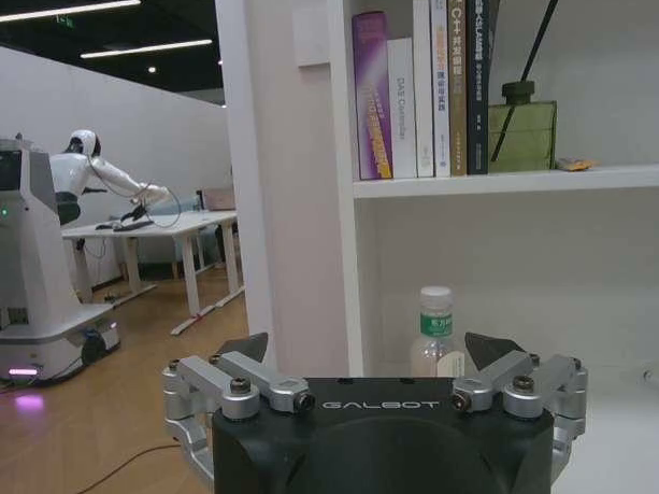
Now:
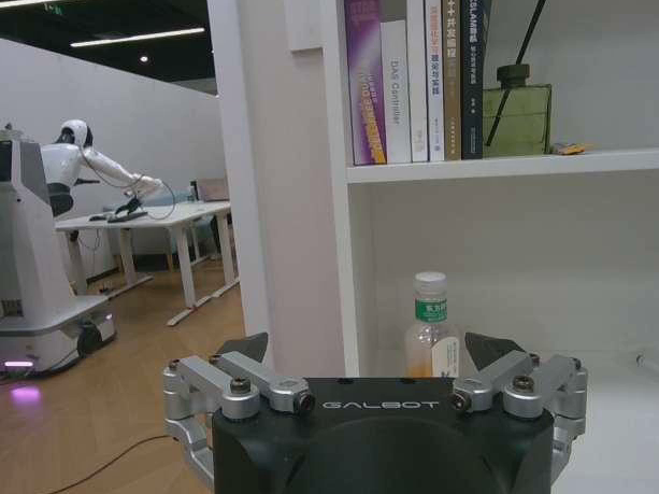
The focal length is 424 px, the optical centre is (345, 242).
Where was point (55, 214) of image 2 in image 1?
[62, 223]
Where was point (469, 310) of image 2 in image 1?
[474, 324]
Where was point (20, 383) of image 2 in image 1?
[24, 391]
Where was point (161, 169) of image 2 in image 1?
[166, 177]
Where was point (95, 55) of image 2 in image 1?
[103, 66]
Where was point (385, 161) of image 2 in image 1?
[391, 176]
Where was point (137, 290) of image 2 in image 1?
[141, 298]
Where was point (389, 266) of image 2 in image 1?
[394, 279]
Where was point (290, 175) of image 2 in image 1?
[296, 188]
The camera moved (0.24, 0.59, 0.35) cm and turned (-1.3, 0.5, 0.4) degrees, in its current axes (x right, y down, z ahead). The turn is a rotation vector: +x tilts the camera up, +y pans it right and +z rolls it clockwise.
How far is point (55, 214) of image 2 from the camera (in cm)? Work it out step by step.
Match in image 1: (62, 223)
Lens distortion: small
Corrected for the turn = (62, 223) rotated by (1.3, -0.5, -0.4) degrees = (56, 215)
Parallax in x = 56 - 55 = 1 px, too small to triangulate
Depth: about 244.3 cm
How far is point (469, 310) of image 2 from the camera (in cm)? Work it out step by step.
Match in image 1: (474, 324)
Lens distortion: small
Corrected for the turn = (474, 324) rotated by (1.3, -0.5, -0.4) degrees = (470, 313)
Parallax in y = 313 - 310 = 3 px, too small to triangulate
Depth: about 75.5 cm
